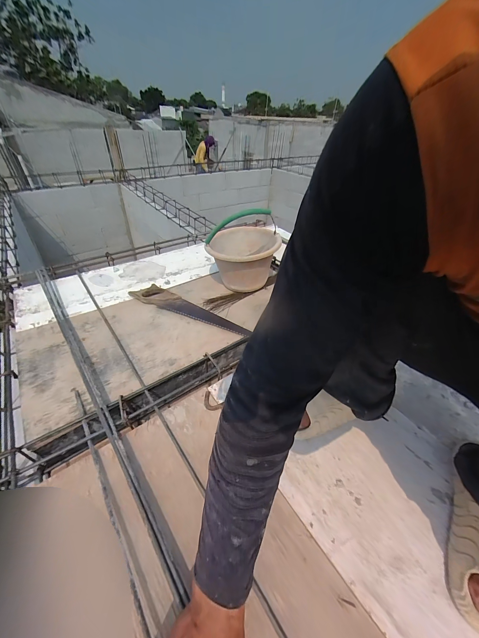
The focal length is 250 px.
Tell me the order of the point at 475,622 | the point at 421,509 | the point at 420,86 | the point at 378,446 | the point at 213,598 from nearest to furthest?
1. the point at 420,86
2. the point at 213,598
3. the point at 475,622
4. the point at 421,509
5. the point at 378,446

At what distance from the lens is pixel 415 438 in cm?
53.3

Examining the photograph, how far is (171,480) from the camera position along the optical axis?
435mm

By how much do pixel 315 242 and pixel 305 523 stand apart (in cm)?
45.6

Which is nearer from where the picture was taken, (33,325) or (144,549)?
(144,549)

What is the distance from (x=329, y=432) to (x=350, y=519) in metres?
0.142

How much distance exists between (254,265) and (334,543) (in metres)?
0.657

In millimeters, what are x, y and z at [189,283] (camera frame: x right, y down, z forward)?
(-187, -131, 929)

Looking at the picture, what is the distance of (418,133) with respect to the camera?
4.89 inches

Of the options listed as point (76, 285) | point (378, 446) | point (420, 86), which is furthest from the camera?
point (76, 285)

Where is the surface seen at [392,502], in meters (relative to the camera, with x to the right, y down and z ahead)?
(0.270, 0.326, 0.439)

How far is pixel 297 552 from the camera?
374mm

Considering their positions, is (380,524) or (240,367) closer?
(240,367)

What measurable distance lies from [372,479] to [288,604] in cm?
24.3

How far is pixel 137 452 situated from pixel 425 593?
0.498m

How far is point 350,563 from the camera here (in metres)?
0.376

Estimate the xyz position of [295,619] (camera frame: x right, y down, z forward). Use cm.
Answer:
(7.2, 39.1, 32.2)

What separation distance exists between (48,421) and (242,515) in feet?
1.532

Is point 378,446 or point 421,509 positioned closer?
point 421,509

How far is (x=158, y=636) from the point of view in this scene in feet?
0.997

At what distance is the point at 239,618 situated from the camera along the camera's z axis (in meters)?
0.256

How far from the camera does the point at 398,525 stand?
16.35 inches

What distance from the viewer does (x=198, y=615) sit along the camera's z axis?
0.258m
